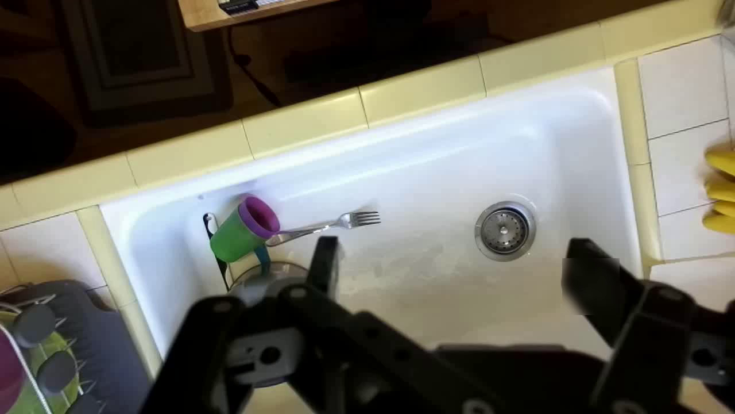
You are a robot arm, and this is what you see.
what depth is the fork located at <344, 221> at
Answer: 72.2cm
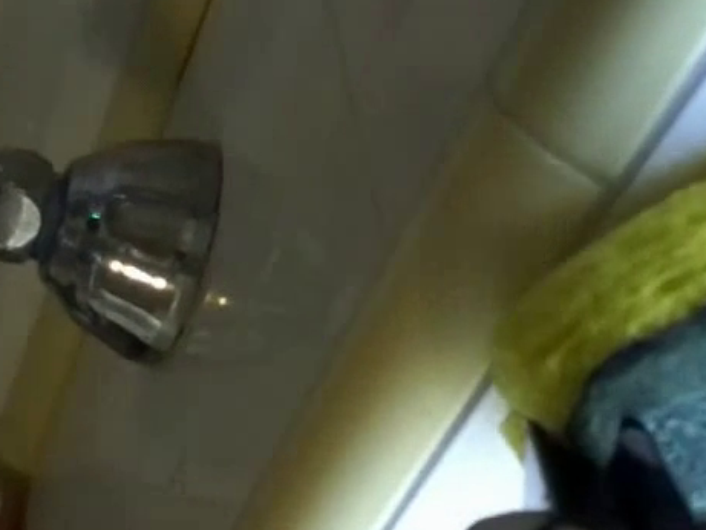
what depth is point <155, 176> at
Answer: 32.5cm
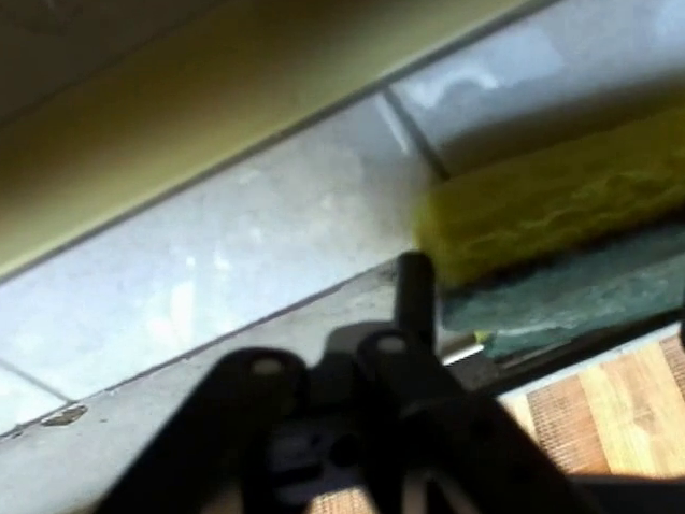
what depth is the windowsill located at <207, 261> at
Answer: 16.7cm
